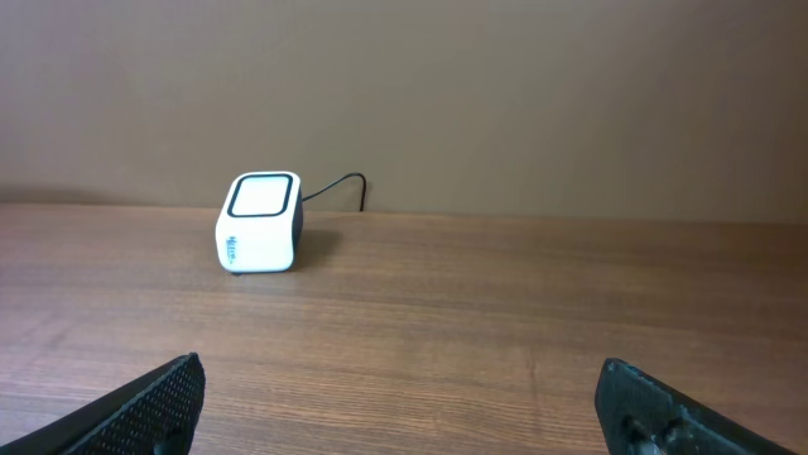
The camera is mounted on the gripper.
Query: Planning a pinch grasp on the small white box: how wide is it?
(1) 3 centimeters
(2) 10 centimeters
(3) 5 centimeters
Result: (2)
